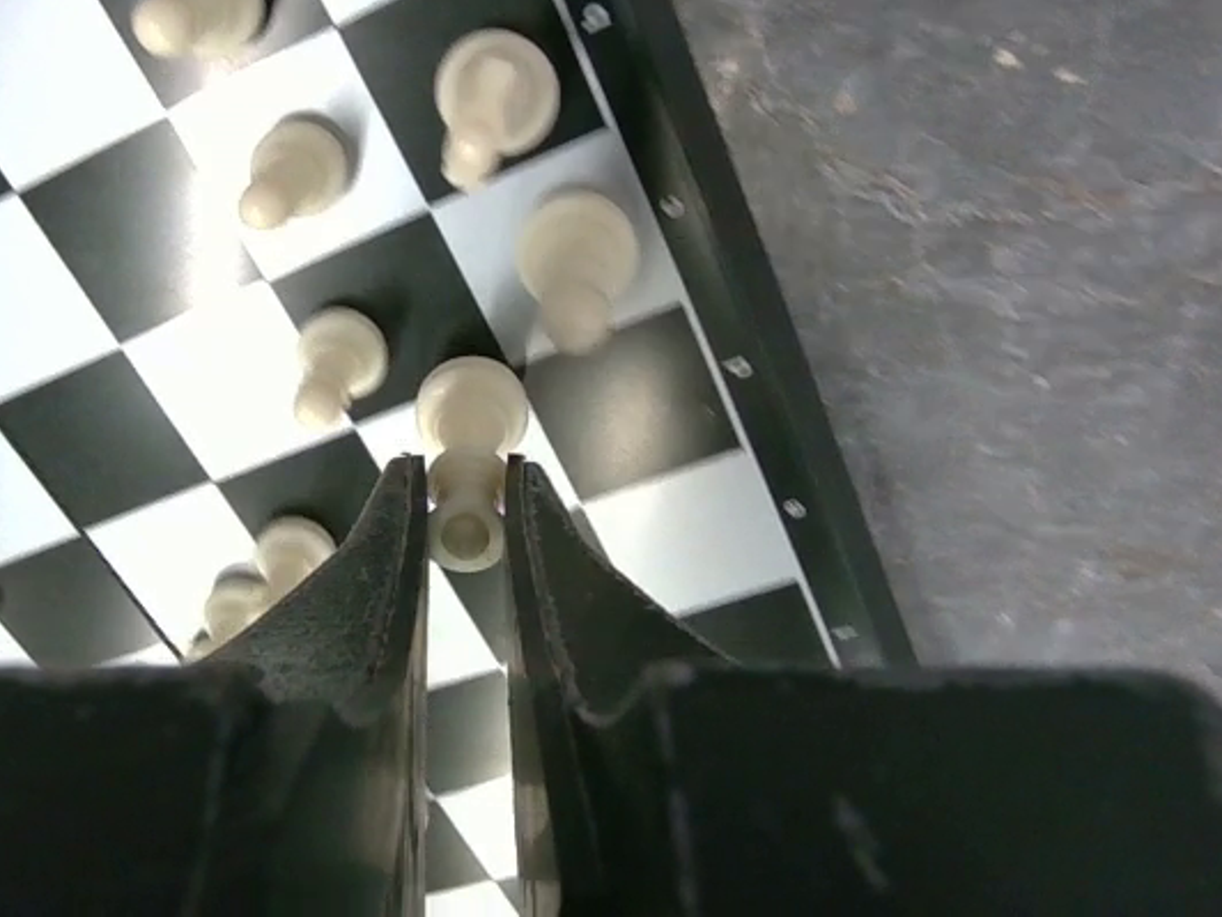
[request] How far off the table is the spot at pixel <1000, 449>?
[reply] ~0.0 cm.
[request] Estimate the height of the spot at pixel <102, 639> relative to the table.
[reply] ~1.7 cm.
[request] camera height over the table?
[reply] ~17.1 cm.
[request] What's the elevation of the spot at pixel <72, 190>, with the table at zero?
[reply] ~1.7 cm.
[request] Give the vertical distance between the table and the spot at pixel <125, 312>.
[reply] ~1.7 cm.
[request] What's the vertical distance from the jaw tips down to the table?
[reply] ~4.7 cm.
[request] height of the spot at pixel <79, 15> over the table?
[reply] ~1.6 cm.
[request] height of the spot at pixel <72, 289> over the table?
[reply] ~1.7 cm.
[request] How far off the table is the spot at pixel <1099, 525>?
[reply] ~0.0 cm.
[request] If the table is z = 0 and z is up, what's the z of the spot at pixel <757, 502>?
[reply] ~1.7 cm.
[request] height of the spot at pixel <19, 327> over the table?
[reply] ~1.7 cm.
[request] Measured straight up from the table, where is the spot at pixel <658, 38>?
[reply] ~1.6 cm.
